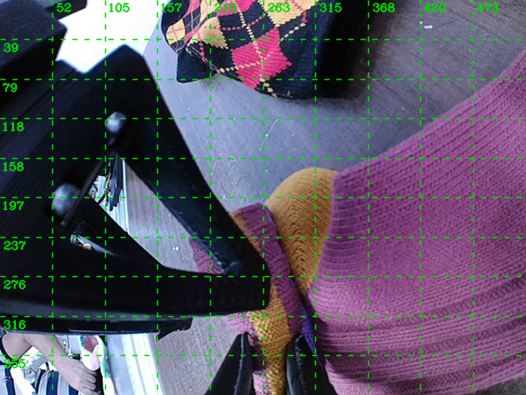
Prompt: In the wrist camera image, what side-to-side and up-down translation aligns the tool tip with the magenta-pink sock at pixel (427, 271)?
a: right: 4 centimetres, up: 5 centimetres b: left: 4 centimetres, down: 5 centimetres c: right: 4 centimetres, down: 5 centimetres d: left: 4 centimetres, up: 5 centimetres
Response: a

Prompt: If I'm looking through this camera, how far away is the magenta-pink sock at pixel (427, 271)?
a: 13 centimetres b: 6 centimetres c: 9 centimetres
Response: b

